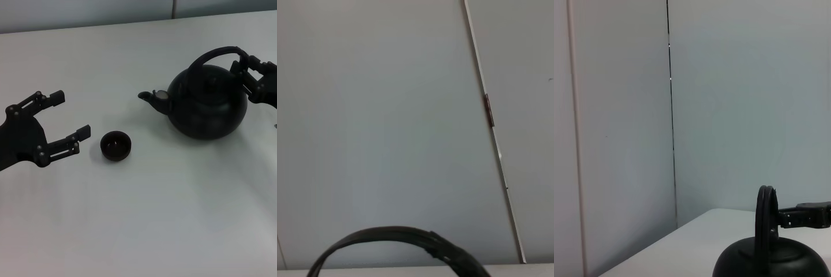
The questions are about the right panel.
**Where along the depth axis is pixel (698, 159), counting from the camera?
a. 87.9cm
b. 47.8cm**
a

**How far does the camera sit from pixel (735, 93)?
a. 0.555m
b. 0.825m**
b

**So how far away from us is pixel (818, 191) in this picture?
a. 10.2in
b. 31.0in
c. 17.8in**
b

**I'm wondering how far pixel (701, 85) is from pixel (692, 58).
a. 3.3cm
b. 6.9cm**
b

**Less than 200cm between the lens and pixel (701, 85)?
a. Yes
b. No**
a

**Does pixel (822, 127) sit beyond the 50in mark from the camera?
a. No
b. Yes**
a

